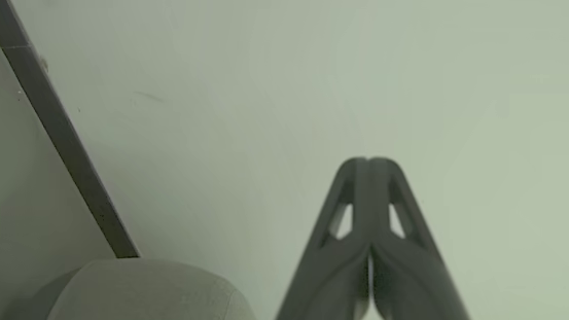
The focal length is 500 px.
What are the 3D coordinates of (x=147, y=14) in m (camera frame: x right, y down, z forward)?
(-0.148, -0.160, 0.581)

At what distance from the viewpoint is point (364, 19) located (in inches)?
20.86

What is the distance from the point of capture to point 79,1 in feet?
1.918

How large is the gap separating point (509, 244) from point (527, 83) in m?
0.236

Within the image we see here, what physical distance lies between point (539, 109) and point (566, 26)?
0.099 meters

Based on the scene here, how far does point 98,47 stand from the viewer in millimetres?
610

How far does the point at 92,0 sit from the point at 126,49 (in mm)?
62

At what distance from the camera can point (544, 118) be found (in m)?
0.535

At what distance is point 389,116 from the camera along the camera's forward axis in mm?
579

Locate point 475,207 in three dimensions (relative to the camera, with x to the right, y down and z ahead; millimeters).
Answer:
(247, 63, 620)

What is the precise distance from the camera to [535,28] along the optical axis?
48.8 centimetres

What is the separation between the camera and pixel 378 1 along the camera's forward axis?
51.6 centimetres

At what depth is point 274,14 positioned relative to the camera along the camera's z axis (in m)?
0.552

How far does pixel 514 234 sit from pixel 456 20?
1.002 feet

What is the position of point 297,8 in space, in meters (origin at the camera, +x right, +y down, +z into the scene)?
(0.015, -0.163, 0.543)

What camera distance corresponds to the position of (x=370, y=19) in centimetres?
52.8
